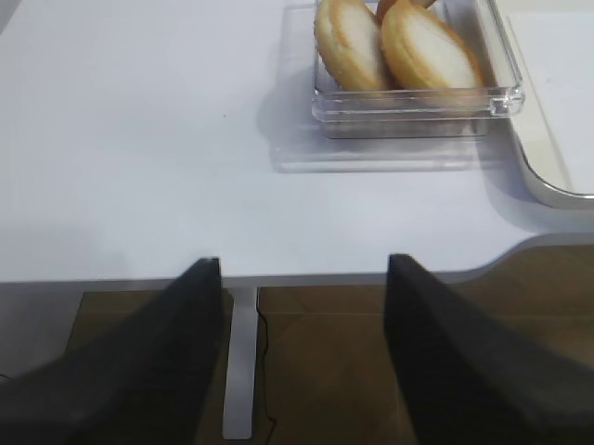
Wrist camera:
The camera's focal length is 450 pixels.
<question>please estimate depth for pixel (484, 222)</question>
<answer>Roughly 30 cm.</answer>
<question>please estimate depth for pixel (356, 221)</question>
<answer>Roughly 31 cm.</answer>
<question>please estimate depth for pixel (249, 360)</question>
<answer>Roughly 100 cm.</answer>
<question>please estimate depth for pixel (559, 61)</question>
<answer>Roughly 37 cm.</answer>
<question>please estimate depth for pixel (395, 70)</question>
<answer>Roughly 31 cm.</answer>
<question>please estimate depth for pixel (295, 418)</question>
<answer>Roughly 98 cm.</answer>
